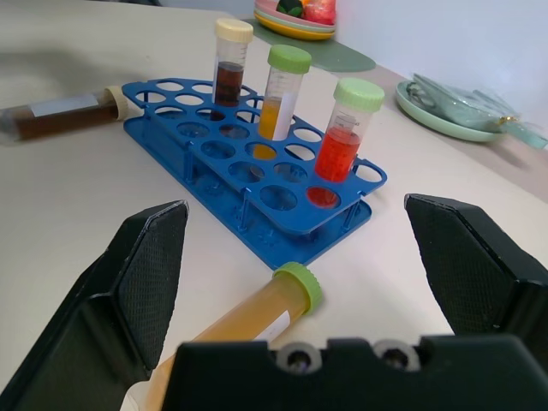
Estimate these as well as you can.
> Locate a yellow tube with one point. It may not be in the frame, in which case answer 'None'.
249,317
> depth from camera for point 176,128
285mm
